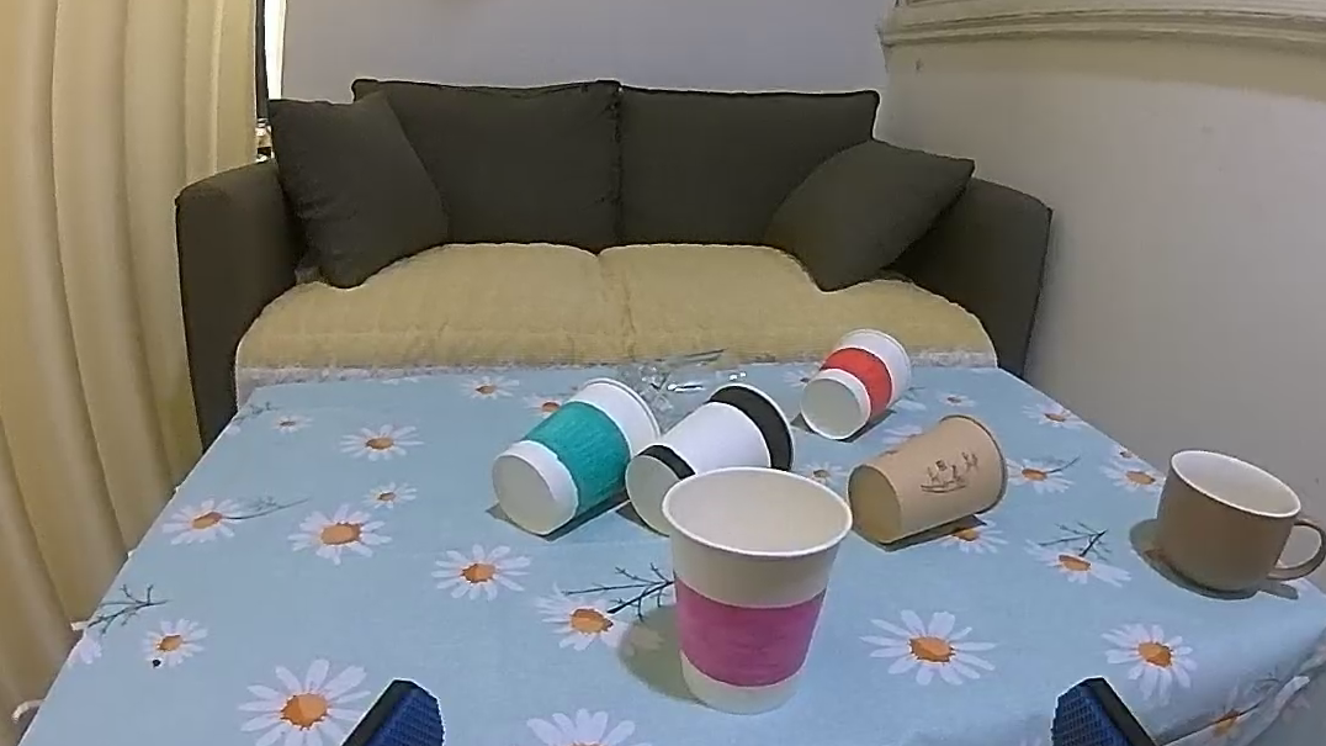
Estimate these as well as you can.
Suppose the image were accidentally flipped horizontally. Would the beige mug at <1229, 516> then show up to the left or right of the brown cup at <942, 477>?
left

A person faces the camera. To push the teal-banded cup at <565, 471> toward the brown cup at <942, 477>, which way should they slide it, their left or right?
left

To set a sponge in the same half of the image as the beige mug, should the robot put it in the right or left half?
right

Suppose you skip the red-banded cup at <757, 538> except when it is farther from the camera than the brown cup at <942, 477>. Do you skip the red-banded cup at <757, 538>?
yes

